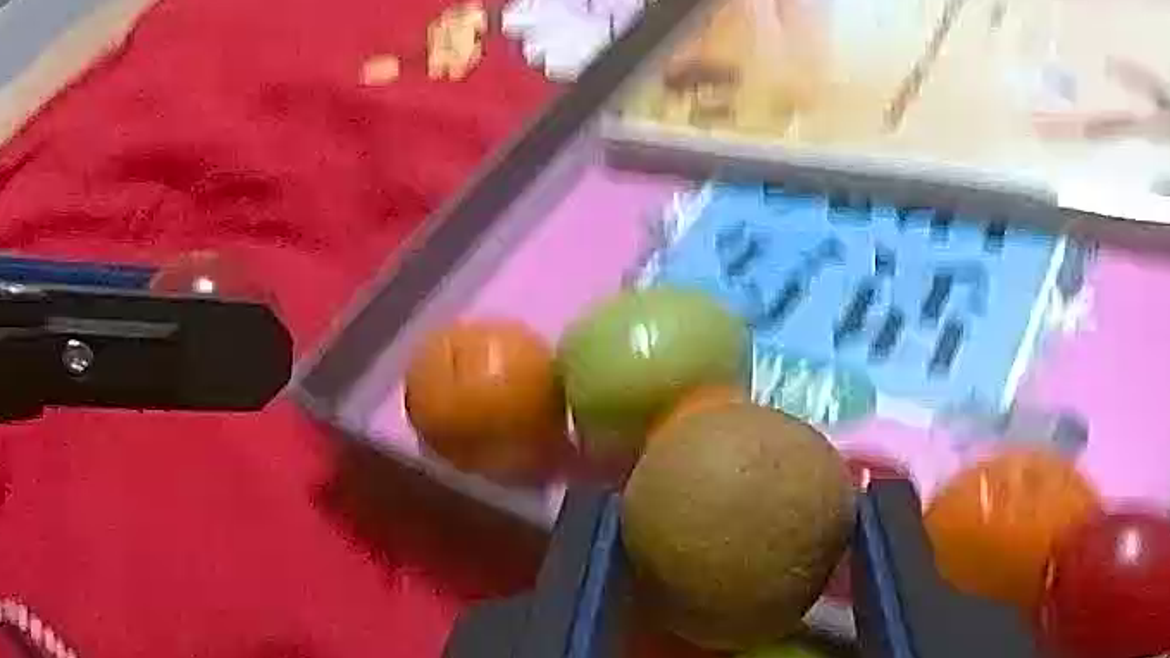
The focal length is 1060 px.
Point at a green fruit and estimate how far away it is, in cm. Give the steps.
Location: (636, 353)
Opposite edges: (567, 402), (730, 311)
Apparent size = sqrt((730 - 567)^2 + (402 - 311)^2) = 187 px
Actual size ≈ 4.4 cm
Depth = focal length * actual size / apparent size = 1060 * 4.4 / 187 = 24.9 cm
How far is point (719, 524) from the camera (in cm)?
10.5
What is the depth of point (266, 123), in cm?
41.5
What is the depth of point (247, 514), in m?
0.26
